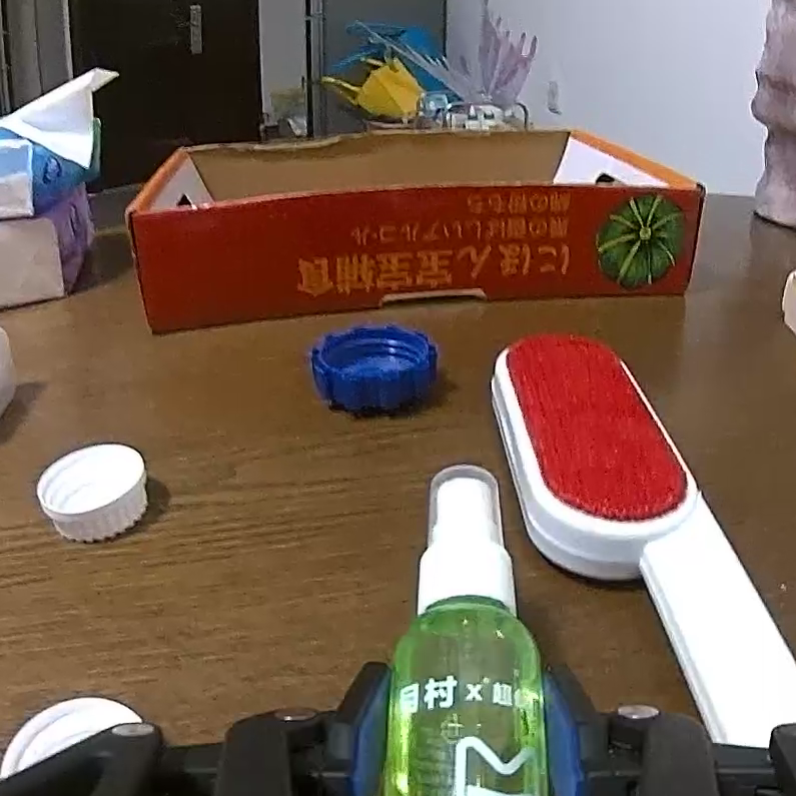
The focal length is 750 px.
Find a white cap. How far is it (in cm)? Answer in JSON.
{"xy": [464, 564], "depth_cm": 16.8}
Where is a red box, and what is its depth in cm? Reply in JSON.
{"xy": [241, 233], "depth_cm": 36.4}
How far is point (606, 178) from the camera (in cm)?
52.4
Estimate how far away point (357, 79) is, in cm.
250.7
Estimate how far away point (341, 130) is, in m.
2.78
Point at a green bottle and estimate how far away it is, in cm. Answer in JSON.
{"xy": [464, 763], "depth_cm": 12.3}
